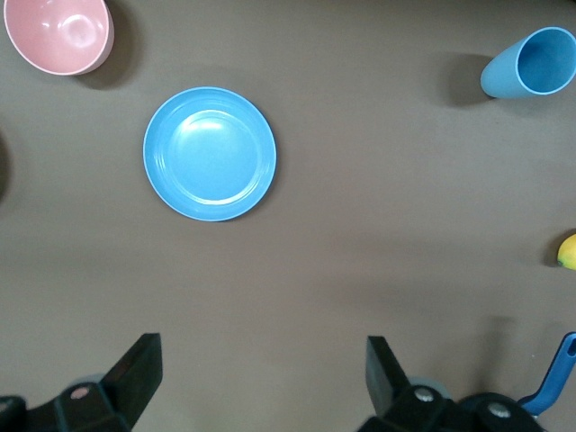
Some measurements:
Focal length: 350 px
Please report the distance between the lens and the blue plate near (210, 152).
In this image, the depth of the blue plate near (210, 152) is roughly 53.8 cm.

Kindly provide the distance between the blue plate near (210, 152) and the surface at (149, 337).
The Euclidean distance from the blue plate near (210, 152) to the surface at (149, 337) measures 42.8 cm.

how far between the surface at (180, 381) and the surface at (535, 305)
The real-world distance between the surface at (180, 381) and the surface at (535, 305) is approximately 63.4 cm.

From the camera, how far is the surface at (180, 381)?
In camera coordinates, the surface at (180, 381) has a depth of 61.6 cm.

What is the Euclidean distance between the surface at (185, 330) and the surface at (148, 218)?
The estimated distance from the surface at (148, 218) to the surface at (185, 330) is 20.3 cm.

